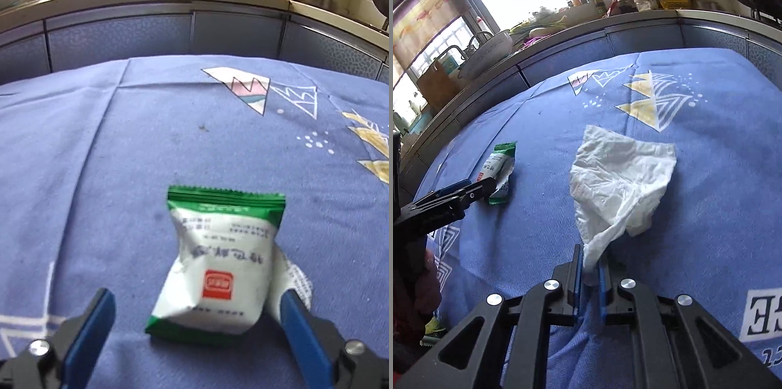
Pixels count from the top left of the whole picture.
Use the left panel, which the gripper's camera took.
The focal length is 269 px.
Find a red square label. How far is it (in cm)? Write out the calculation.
Location: (217, 286)
Opposite edges: (203, 282), (232, 286)
Size in the image = √((232 - 203)² + (286 - 282)²) = 29 px
Physical size ≈ 1.2 cm
Distance = focal length · physical size / size in the image = 269 · 1.2 / 29 = 11.1 cm
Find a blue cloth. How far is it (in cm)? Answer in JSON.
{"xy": [26, 196], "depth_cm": 16.7}
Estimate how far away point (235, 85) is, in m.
0.28
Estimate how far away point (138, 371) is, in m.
0.11
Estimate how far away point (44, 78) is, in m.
0.32
